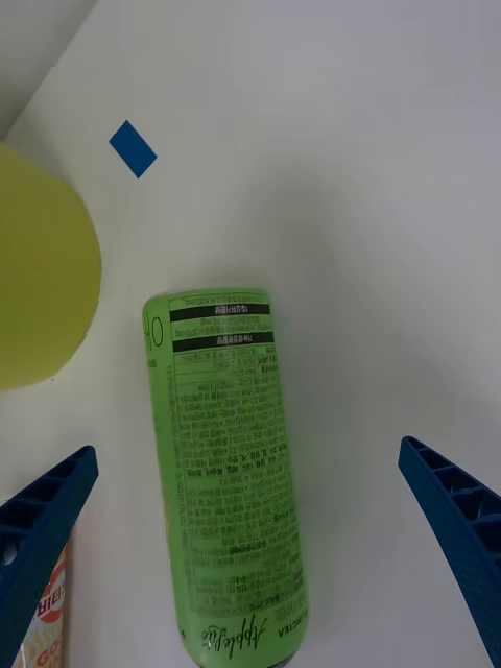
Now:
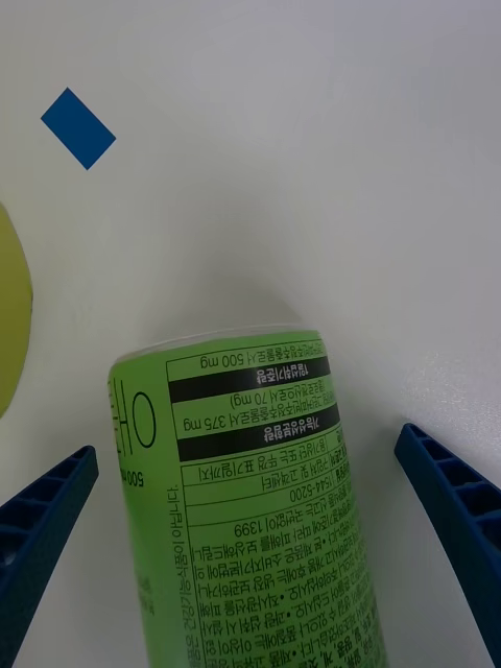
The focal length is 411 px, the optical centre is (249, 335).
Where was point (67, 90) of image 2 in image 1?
[126, 121]
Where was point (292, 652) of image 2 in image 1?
[224, 450]
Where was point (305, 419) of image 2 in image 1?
[242, 335]
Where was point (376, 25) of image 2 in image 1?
[333, 76]
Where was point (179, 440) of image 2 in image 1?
[173, 342]
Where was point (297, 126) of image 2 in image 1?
[276, 150]
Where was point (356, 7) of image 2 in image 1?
[320, 63]
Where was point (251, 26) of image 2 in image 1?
[249, 76]
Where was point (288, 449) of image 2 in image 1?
[230, 349]
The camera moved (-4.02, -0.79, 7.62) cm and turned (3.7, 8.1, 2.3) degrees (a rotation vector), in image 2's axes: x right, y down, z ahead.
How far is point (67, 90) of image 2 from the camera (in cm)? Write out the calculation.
Match in image 1: (126, 121)
Lens distortion: small
With the camera's turn undone = (126, 121) rotated by (-3.7, -8.1, -2.3) degrees = (56, 149)
Disparity in y = 149 − 90 = 59 px
Pixels from centre = 149 − 335 = -186 px
Depth = (focal length × move down − pixels from centre × move ahead) / disparity = (411 × (-0.79) − (-186) × 7.62) / 59 = (-324.69 − (-1417.32)) / 59 = 1092.63 / 59 = 18.5 cm
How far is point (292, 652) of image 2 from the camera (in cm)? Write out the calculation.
Match in image 1: (224, 450)
Lens distortion: too large to triangulate
Estimated depth ≈ 8.5 cm
